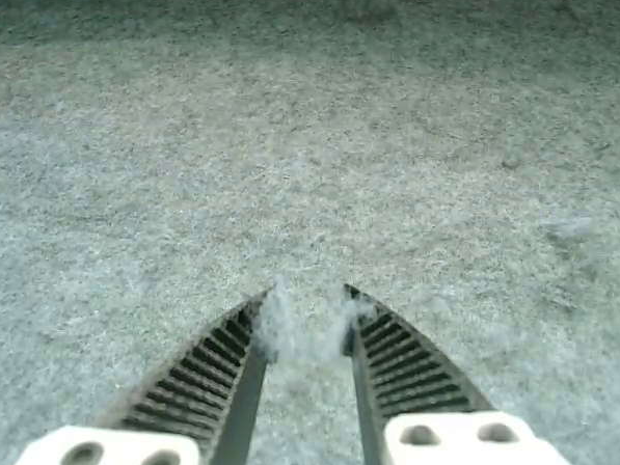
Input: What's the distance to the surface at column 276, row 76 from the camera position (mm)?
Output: approximately 297 millimetres
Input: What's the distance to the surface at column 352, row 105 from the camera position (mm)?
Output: approximately 281 millimetres
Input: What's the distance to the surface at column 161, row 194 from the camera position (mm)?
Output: approximately 243 millimetres
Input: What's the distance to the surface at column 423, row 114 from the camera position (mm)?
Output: approximately 276 millimetres
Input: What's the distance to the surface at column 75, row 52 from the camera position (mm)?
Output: approximately 312 millimetres
